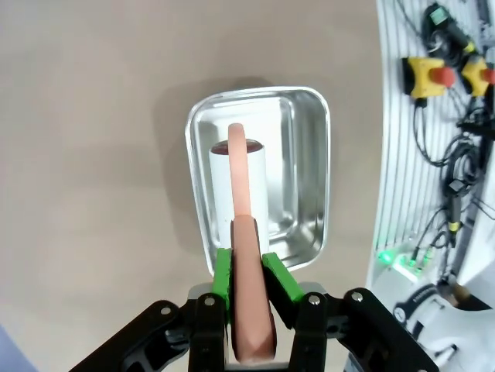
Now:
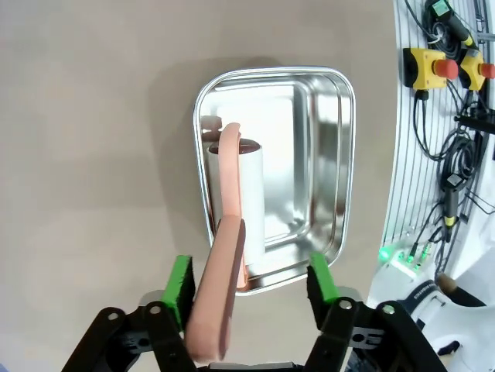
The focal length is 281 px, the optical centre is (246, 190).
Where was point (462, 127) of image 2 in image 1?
[465, 133]
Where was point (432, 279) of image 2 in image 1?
[434, 283]
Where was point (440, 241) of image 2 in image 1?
[444, 246]
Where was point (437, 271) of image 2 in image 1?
[442, 276]
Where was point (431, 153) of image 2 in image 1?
[433, 159]
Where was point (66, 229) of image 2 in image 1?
[85, 222]
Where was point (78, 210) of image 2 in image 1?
[95, 206]
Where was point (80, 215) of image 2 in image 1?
[96, 211]
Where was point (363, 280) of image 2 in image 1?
[356, 279]
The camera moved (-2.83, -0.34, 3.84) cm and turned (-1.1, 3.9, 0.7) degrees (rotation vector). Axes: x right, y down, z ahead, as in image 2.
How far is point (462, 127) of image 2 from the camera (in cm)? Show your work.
Match in image 1: (465, 133)
Lens distortion: too large to triangulate
Depth by eye ~ 57.7 cm
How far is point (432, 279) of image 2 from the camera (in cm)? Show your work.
Match in image 1: (434, 283)
Lens distortion: too large to triangulate
Depth by eye ~ 56.7 cm
